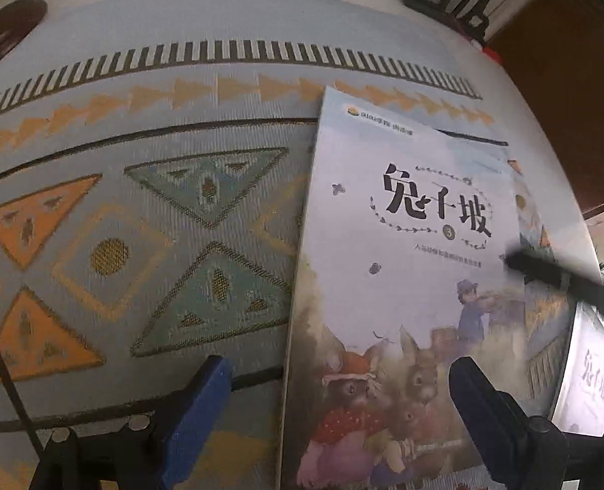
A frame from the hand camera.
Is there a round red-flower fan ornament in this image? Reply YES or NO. NO
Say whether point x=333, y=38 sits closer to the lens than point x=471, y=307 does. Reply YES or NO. NO
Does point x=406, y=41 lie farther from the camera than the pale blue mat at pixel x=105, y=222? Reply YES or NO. YES
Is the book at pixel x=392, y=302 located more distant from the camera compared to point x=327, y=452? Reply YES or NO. YES
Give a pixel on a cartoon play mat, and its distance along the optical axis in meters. I can't find the cartoon play mat in this picture.
